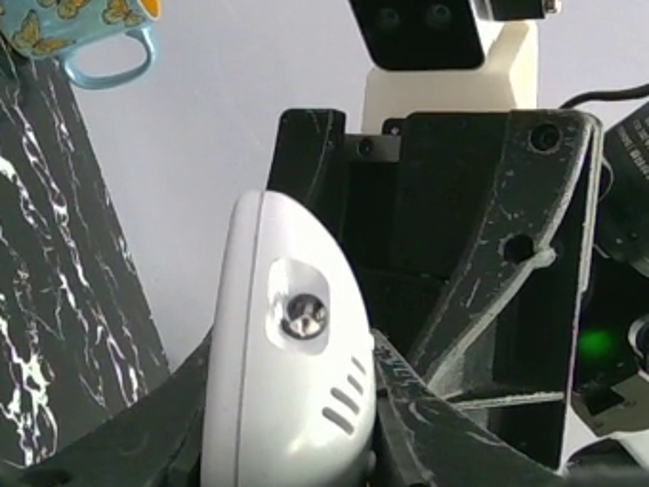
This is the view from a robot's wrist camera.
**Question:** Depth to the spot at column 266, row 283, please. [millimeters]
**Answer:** Approximately 87 millimeters.

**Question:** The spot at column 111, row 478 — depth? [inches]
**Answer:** It's 3 inches away.

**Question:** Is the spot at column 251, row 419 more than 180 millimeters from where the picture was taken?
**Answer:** no

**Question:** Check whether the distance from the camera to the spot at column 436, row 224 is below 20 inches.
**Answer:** yes

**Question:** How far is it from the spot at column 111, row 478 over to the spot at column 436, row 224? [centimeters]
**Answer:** The distance is about 17 centimeters.

